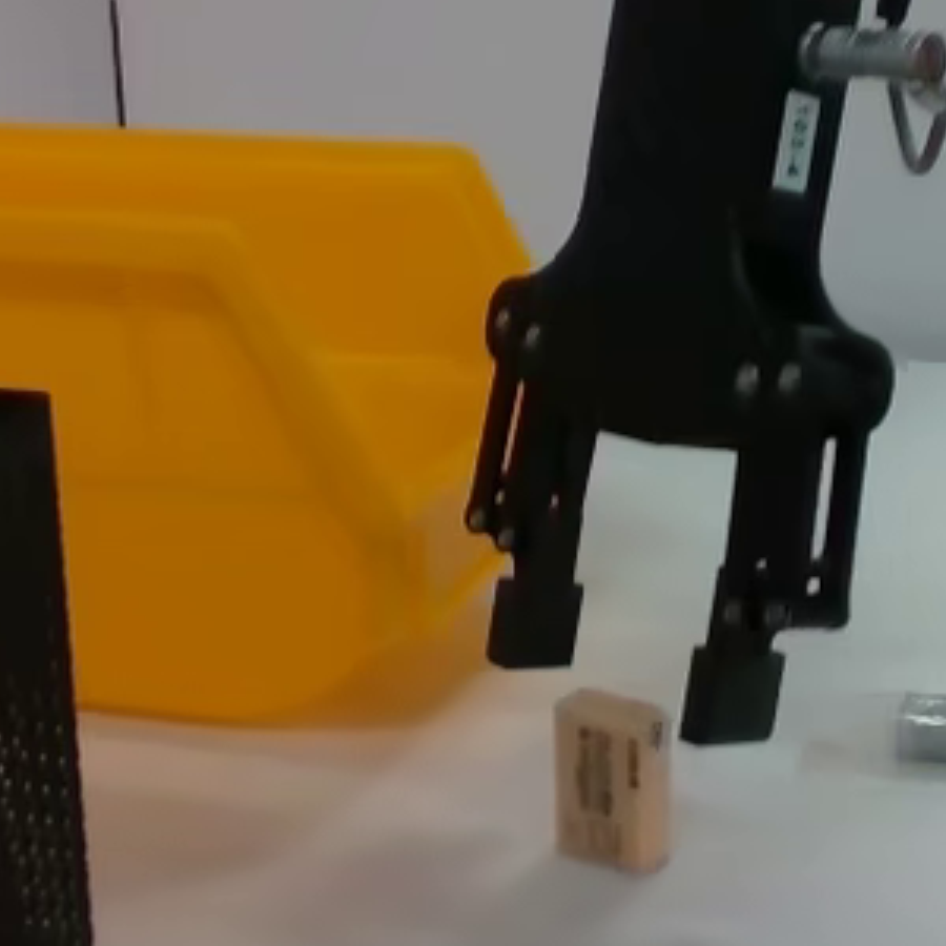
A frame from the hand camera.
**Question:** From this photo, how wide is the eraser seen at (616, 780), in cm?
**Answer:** Roughly 2.3 cm.

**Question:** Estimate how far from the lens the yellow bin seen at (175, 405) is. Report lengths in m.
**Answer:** Roughly 0.417 m.

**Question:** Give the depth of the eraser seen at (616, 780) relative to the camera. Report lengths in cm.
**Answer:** 37.5 cm from the camera.

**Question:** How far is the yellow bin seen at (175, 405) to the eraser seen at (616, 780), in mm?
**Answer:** Close to 129 mm.

